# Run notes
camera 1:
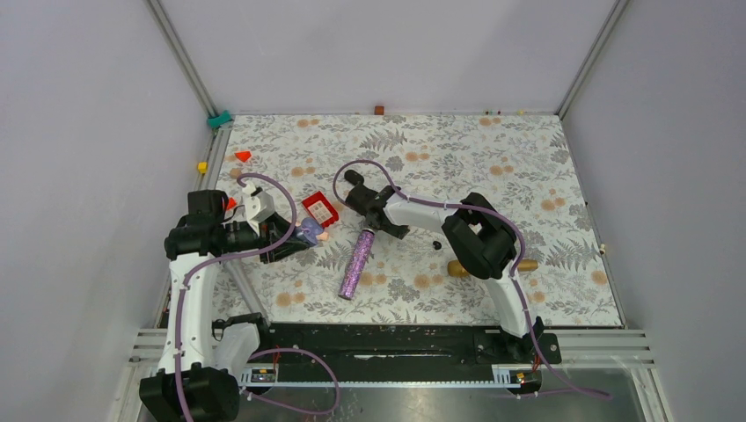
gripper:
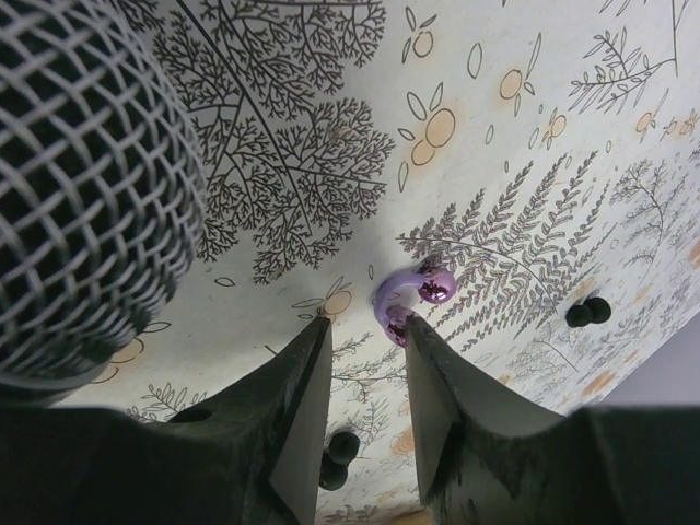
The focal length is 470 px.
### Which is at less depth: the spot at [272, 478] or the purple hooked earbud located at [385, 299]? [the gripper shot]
The spot at [272, 478]

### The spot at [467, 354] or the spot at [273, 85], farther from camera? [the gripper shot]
The spot at [467, 354]

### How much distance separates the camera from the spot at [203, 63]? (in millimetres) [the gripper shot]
83 millimetres

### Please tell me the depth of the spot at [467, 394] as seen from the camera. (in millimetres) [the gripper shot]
83 millimetres

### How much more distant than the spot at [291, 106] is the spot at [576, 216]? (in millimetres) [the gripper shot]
103 millimetres

